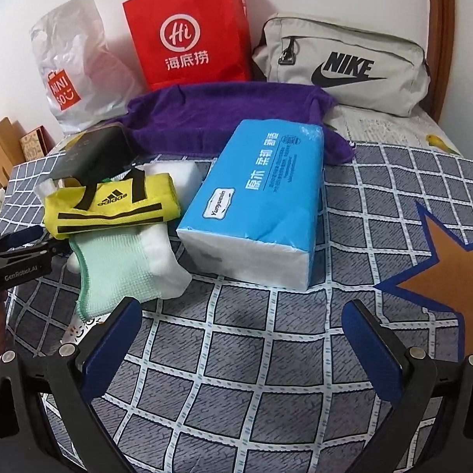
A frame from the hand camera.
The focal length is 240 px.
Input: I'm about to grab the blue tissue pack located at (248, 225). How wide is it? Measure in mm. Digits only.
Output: 84
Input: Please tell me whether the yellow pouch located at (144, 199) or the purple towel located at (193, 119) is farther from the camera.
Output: purple towel
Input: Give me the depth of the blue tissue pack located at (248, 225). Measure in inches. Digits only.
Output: 5.7
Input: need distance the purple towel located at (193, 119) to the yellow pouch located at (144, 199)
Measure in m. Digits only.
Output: 0.264
